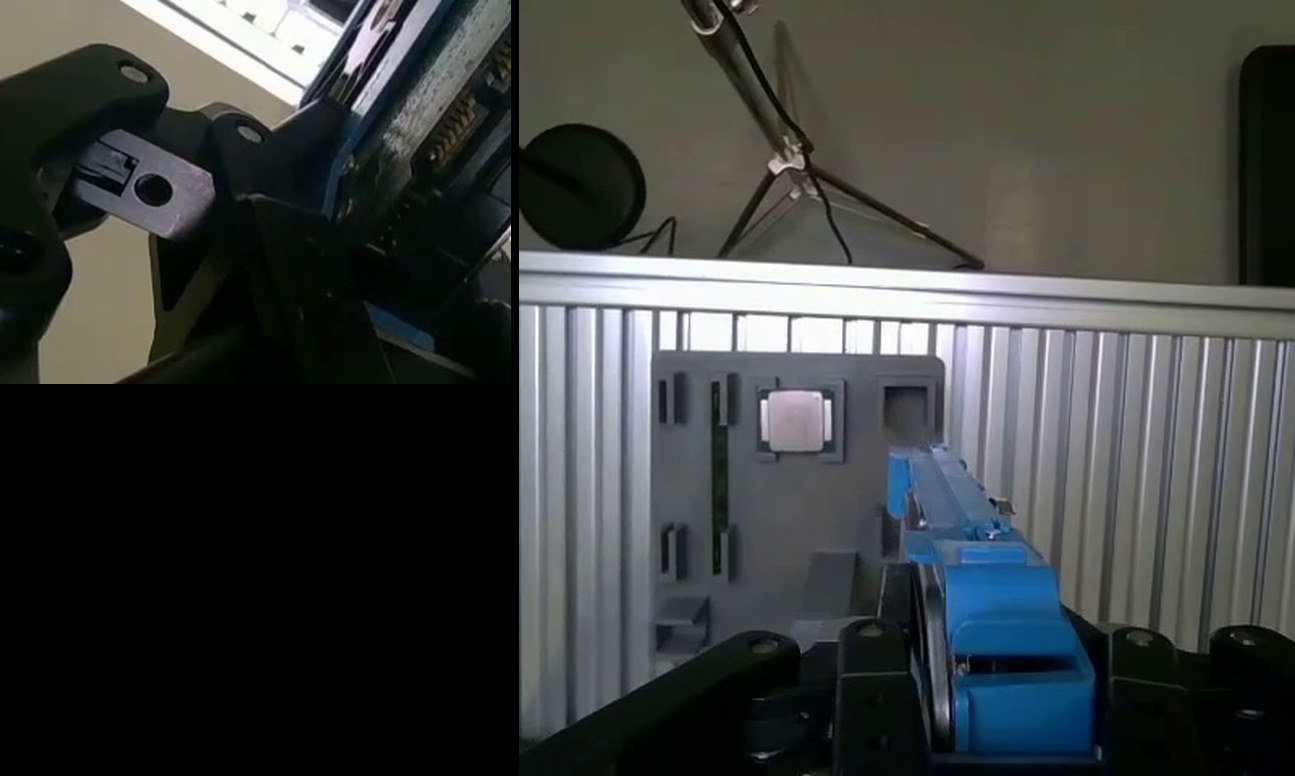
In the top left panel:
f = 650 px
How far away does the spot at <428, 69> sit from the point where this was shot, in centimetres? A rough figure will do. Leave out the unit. 12
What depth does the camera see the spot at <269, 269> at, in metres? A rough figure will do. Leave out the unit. 0.09
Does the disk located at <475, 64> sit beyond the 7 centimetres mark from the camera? Yes.
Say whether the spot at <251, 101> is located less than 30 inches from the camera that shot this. No.
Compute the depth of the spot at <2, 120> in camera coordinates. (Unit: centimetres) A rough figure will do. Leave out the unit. 9
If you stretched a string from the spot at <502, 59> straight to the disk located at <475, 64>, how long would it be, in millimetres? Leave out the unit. 4
